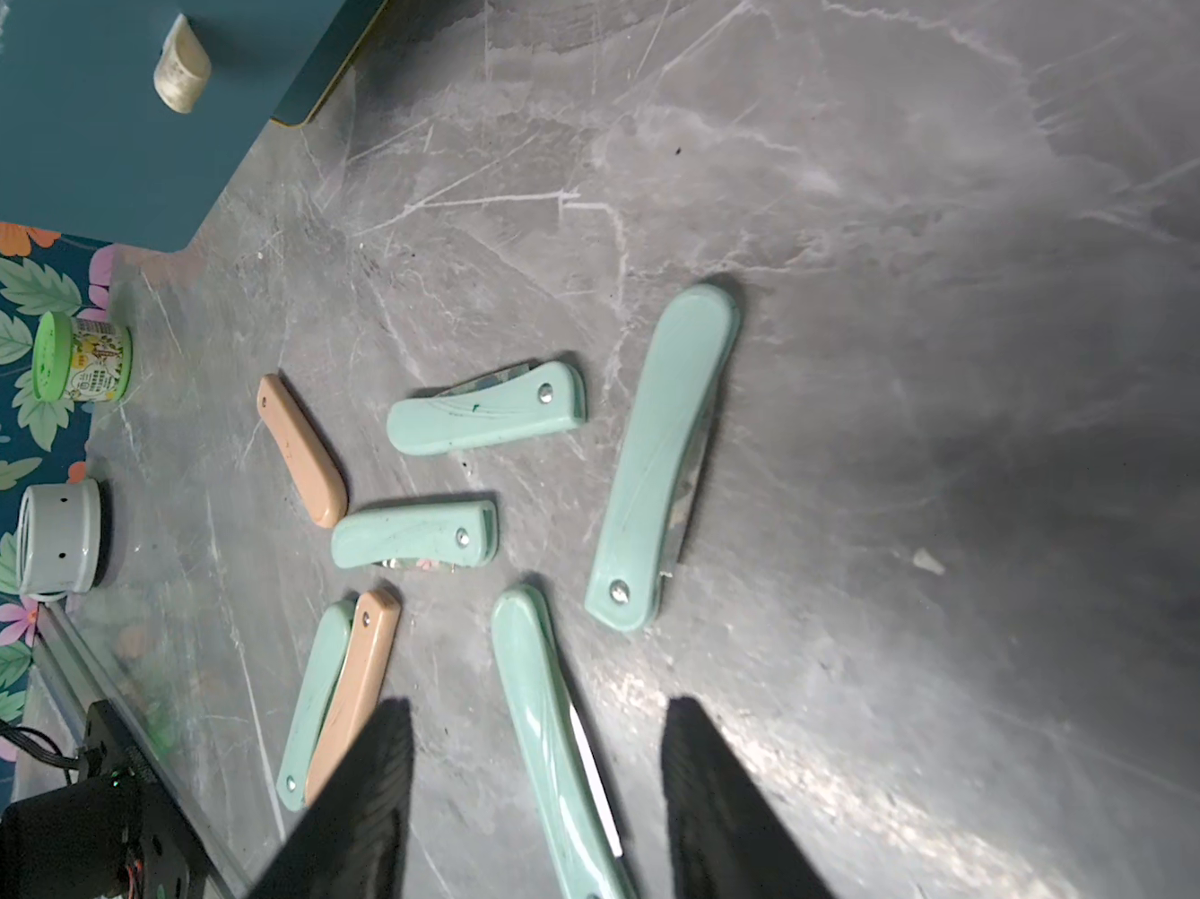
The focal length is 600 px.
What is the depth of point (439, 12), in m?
0.271
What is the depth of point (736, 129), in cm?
17.5
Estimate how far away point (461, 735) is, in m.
0.222
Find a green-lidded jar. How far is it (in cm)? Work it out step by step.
Location: (82, 350)
Edges: (33, 356), (130, 358)
Size in pixels = sqrt((130 - 33)**2 + (358 - 356)**2) = 97 px
True size ~ 8.1 cm
Depth = focal length * true size / size in pixels = 600 * 8.1 / 97 = 50.1 cm
